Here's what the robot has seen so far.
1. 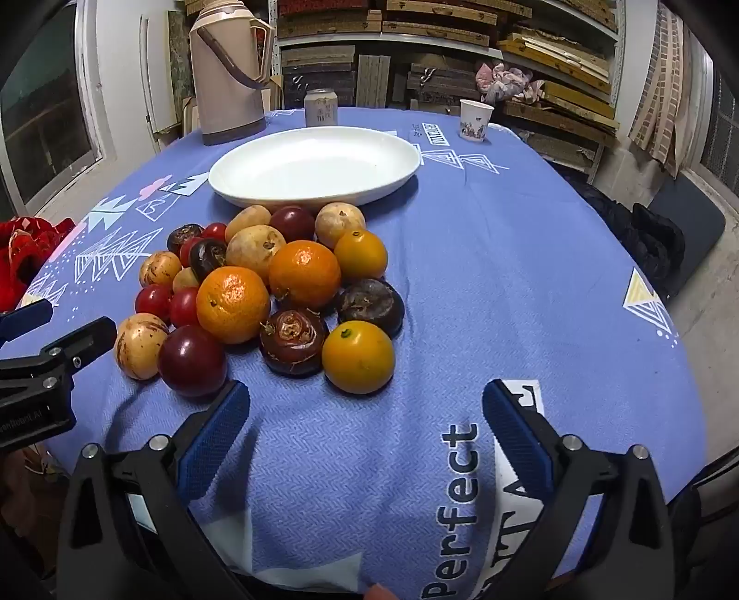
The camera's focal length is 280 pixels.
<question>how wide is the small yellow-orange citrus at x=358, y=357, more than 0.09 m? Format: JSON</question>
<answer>{"value": false}</answer>
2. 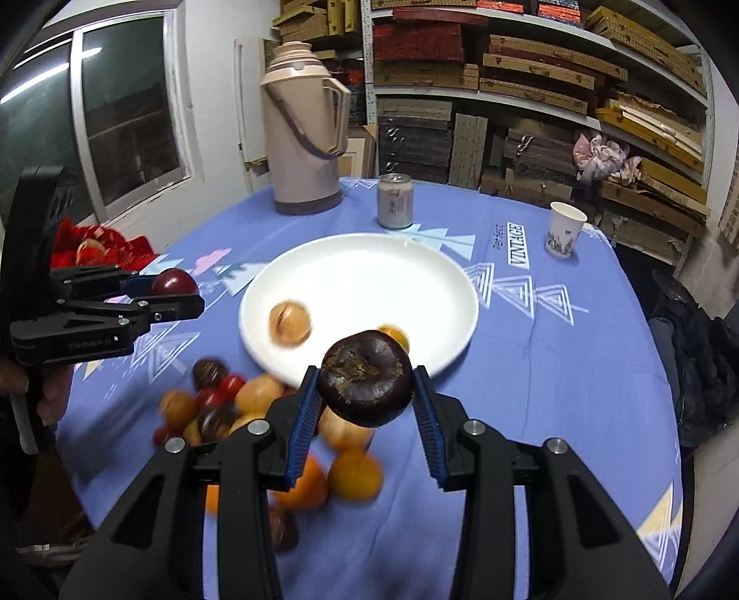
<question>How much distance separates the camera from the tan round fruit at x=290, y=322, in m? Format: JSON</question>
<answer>{"value_m": 0.269}</answer>
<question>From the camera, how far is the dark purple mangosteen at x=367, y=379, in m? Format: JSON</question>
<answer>{"value_m": 0.107}</answer>
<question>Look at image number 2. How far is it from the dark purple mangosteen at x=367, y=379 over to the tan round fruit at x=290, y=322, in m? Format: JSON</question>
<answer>{"value_m": 0.178}</answer>
